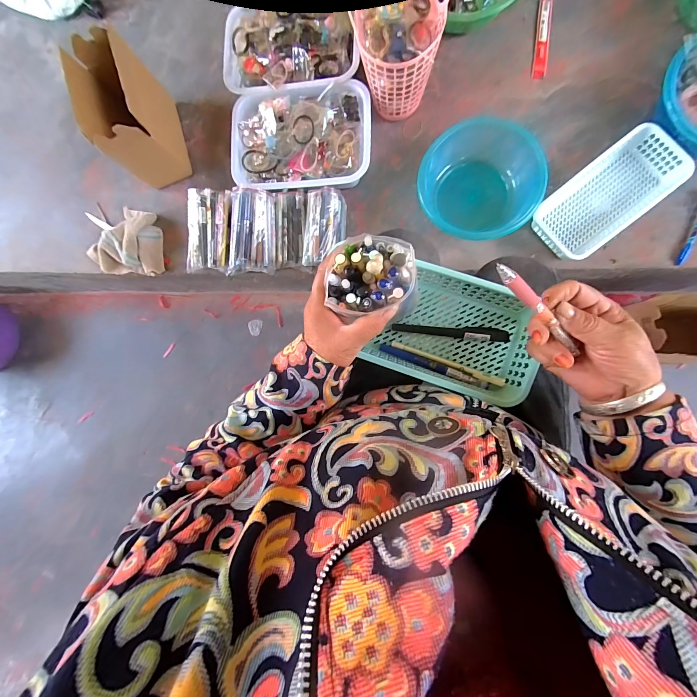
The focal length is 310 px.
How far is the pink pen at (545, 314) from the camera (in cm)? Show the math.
Edge pixels: (496, 264), (580, 353)
Physical span across the view ≈ 9.9 cm
Apparent span = √((580 − 496)² + (353 − 264)²) = 122 px
Distance = focal length × physical span ÷ apparent span = 310 × 9.9 ÷ 122 = 25.2 cm
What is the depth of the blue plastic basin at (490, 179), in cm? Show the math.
Edge pixels: (416, 178), (548, 178)
Physical span across the view ≈ 25.5 cm
Apparent span = 548 − 416 = 132 px
Distance = focal length × physical span ÷ apparent span = 310 × 25.5 ÷ 132 = 59.9 cm
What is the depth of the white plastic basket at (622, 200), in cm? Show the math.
Edge pixels: (545, 245), (676, 141)
Physical span across the view ≈ 31.6 cm
Apparent span = √((676 − 545)² + (245 − 141)²) = 167 px
Distance = focal length × physical span ÷ apparent span = 310 × 31.6 ÷ 167 = 58.7 cm
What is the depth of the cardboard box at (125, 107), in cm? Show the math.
Edge pixels: (71, 36), (190, 176)
Physical span across the view ≈ 37.9 cm
Apparent span = √((190 − 71)² + (176 − 36)²) = 184 px
Distance = focal length × physical span ÷ apparent span = 310 × 37.9 ÷ 184 = 63.9 cm
